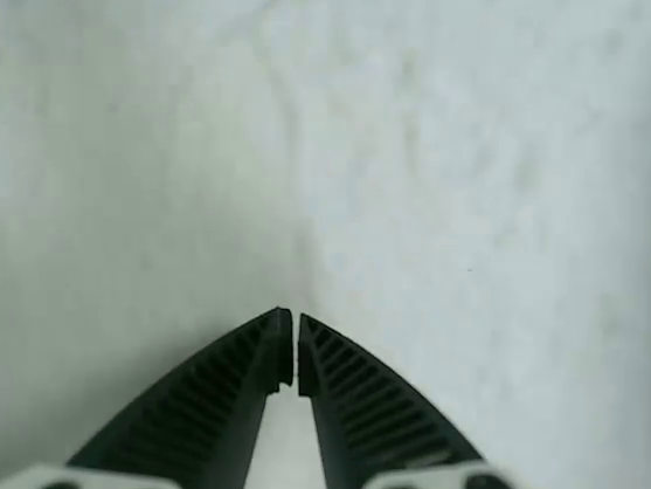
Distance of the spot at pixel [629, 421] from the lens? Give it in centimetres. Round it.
14 centimetres
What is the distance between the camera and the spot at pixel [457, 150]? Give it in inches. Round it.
6 inches
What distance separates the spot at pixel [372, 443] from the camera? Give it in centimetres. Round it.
9 centimetres
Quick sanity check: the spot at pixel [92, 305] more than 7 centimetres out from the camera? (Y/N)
Y
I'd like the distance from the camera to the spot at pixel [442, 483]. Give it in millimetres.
74 millimetres
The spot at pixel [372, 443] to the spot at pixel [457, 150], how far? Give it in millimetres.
93 millimetres
